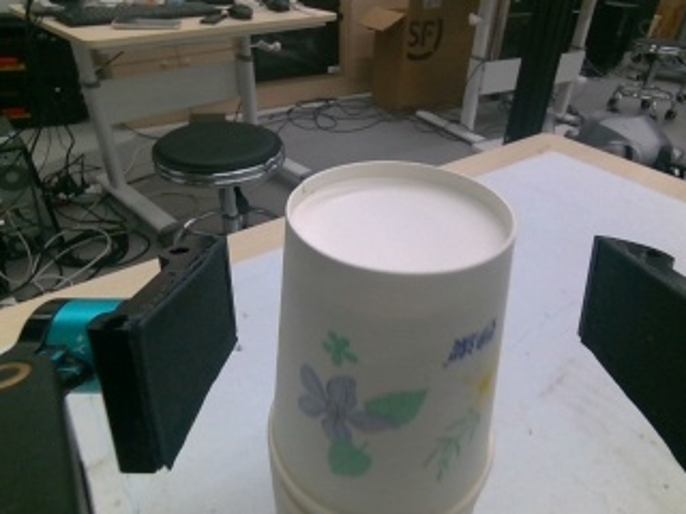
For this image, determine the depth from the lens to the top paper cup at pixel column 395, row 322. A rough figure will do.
0.1 m
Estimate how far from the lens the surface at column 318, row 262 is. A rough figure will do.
0.1 m
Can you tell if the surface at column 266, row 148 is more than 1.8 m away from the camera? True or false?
false
